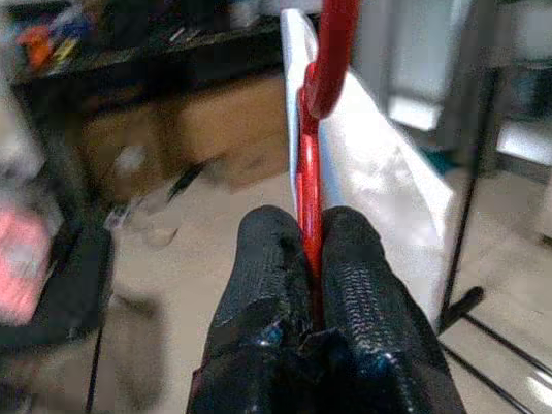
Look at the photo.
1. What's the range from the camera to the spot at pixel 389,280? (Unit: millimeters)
70 millimeters.
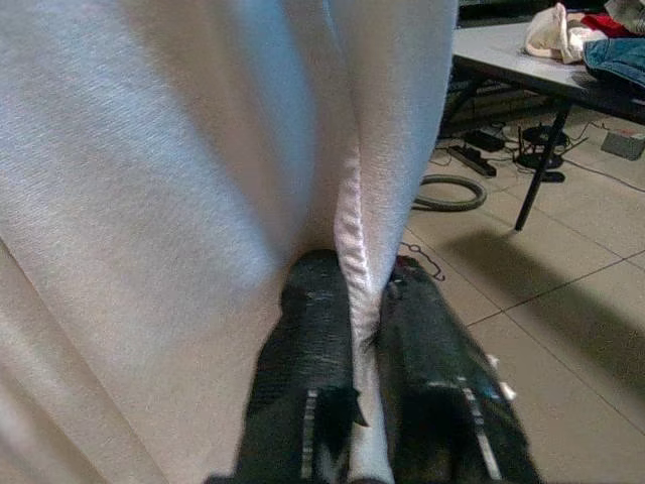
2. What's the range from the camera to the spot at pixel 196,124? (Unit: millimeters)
76 millimeters.
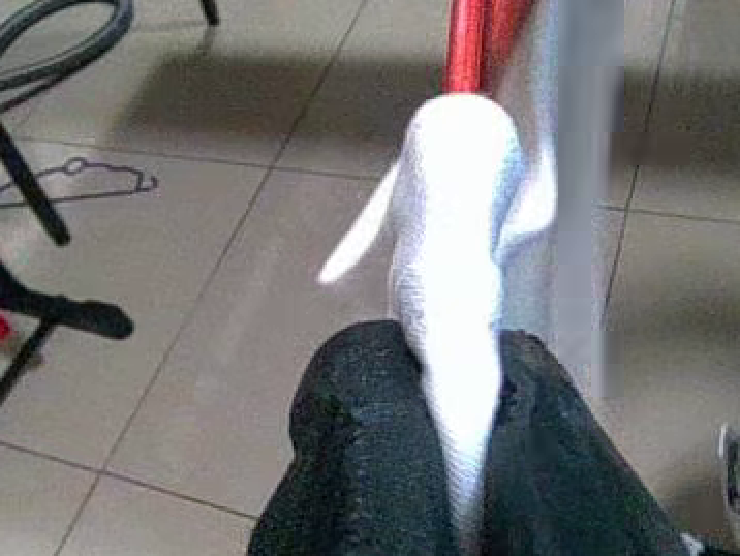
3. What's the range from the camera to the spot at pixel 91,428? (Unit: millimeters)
1073 millimeters.
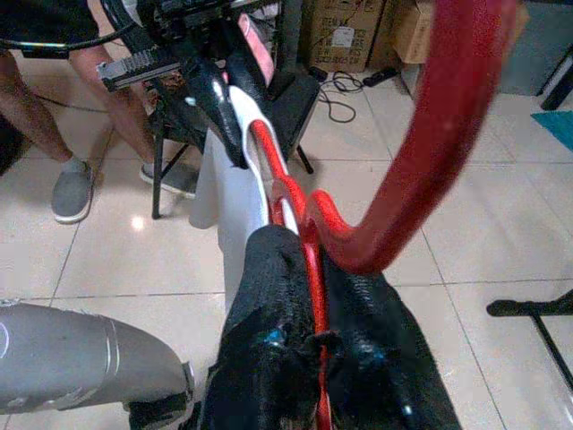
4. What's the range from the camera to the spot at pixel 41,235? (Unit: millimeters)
1091 millimeters.
